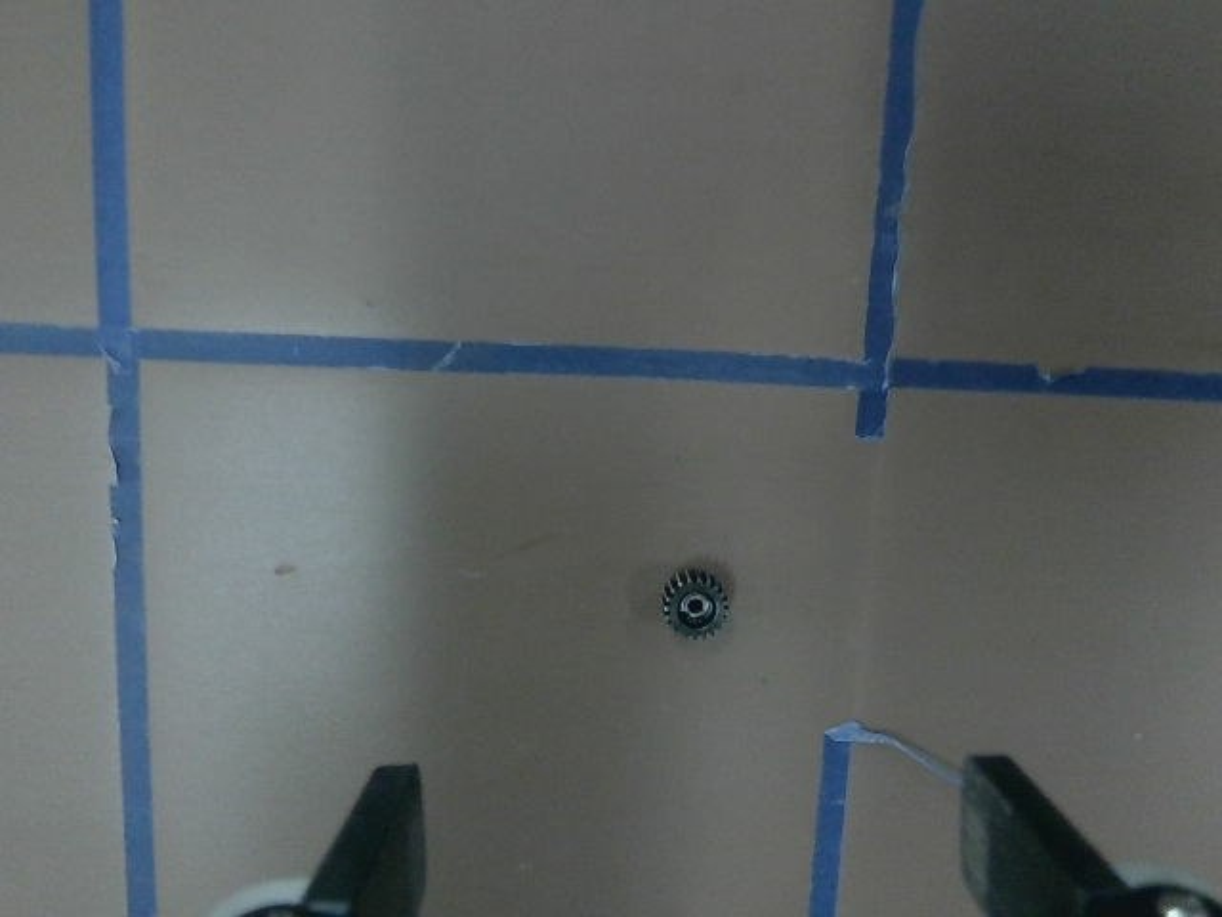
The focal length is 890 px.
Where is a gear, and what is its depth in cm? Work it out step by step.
Pixel: (694, 597)
Opposite edges: (695, 570), (695, 639)
Apparent size = 639 - 570 = 69 px
True size ≈ 2.3 cm
Depth = focal length * true size / apparent size = 890 * 2.3 / 69 = 29.7 cm
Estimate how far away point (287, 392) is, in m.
0.285
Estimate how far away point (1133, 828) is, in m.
0.322
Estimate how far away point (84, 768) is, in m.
0.303
